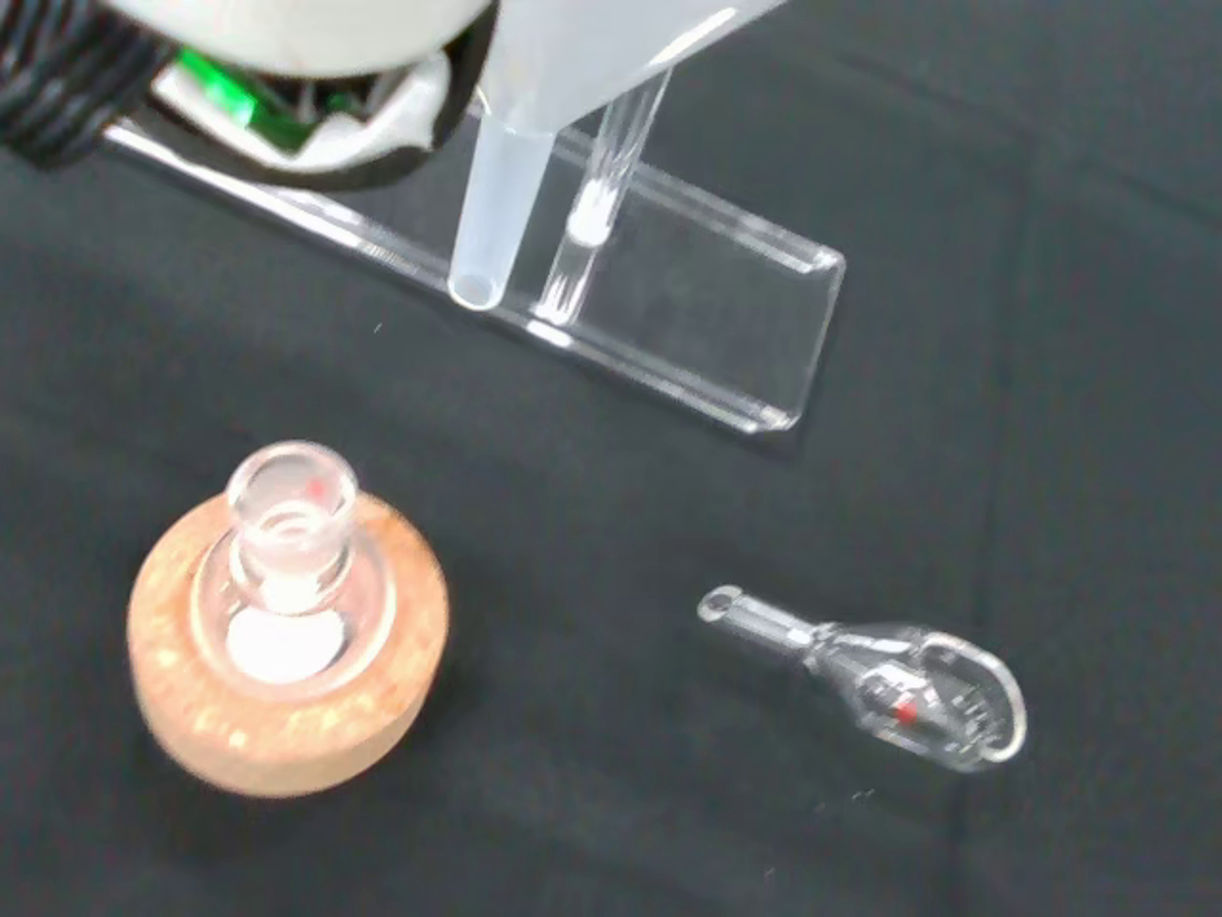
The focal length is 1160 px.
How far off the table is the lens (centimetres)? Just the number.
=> 31.7
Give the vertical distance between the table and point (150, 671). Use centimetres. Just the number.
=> 2.8
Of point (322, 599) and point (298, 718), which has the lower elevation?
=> point (298, 718)
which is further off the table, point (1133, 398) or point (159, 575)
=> point (159, 575)
